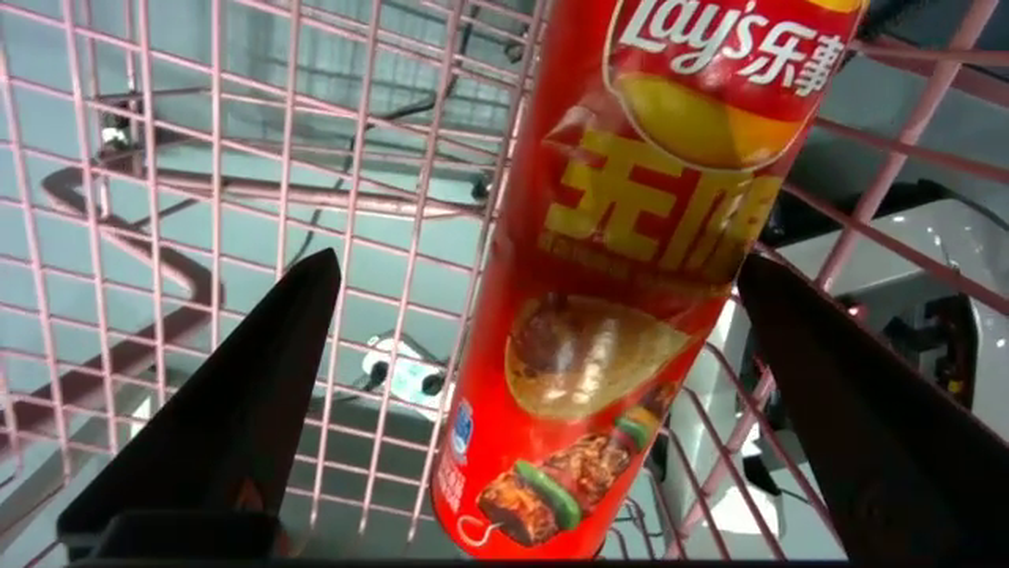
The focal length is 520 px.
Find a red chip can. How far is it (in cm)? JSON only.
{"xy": [681, 87], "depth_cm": 10.5}
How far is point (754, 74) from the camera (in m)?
0.103
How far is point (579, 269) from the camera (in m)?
0.125
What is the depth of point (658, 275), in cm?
12.2
